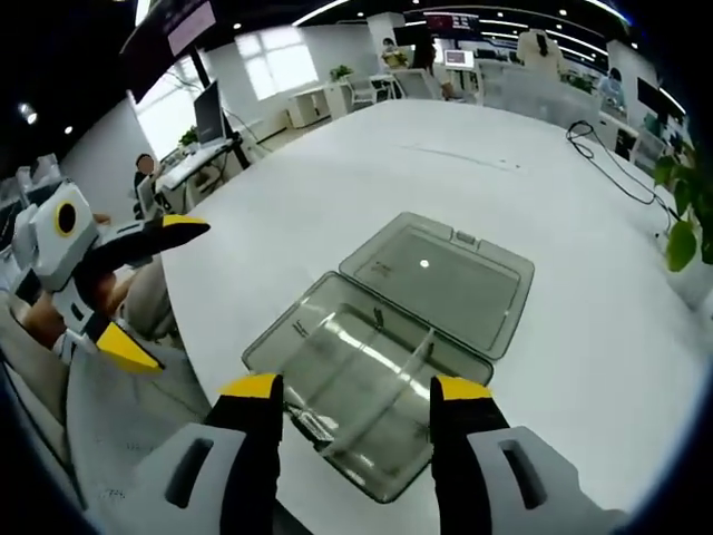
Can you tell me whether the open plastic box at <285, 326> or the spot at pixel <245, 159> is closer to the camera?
The open plastic box at <285, 326>
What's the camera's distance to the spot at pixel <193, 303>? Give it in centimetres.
Roughly 30.1 centimetres
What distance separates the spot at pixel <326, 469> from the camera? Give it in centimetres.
Roughly 14.0 centimetres
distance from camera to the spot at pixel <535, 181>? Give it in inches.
Roughly 12.3 inches
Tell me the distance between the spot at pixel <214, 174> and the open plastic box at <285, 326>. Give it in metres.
Roughly 3.770 metres
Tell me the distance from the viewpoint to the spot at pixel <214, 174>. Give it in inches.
Roughly 114.2 inches
